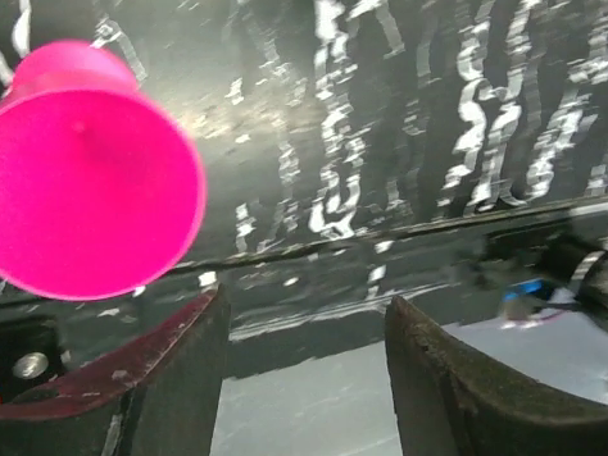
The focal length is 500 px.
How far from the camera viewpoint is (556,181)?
53.0 centimetres

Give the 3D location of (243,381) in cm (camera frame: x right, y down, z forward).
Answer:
(-5.7, 14.4, 47.0)

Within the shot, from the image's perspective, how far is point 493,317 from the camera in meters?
0.584

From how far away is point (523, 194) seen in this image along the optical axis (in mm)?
517

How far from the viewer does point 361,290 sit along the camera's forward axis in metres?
0.483

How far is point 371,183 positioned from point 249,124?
4.86 inches

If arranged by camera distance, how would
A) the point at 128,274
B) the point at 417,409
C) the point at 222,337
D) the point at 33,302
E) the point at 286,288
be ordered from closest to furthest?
the point at 417,409, the point at 222,337, the point at 128,274, the point at 33,302, the point at 286,288

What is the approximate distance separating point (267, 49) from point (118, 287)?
21.5 centimetres

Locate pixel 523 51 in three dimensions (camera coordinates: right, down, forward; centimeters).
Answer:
(19.5, -15.6, 44.1)

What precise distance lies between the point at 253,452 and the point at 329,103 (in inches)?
14.30

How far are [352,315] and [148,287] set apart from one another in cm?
19.8

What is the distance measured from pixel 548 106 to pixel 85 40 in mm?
407

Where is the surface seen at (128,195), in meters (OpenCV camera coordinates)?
(-0.081, -0.015, 0.235)

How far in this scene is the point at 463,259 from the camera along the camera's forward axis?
522mm

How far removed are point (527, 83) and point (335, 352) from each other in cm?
31.4

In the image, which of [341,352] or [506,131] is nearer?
[506,131]

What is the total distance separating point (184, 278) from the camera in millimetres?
402

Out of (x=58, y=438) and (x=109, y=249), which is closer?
(x=58, y=438)

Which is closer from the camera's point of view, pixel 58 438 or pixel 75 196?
pixel 58 438

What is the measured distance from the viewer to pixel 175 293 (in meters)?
0.405

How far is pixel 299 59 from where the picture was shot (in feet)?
1.191

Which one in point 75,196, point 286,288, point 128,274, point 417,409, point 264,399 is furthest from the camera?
point 264,399

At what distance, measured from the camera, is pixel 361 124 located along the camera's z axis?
1.331ft
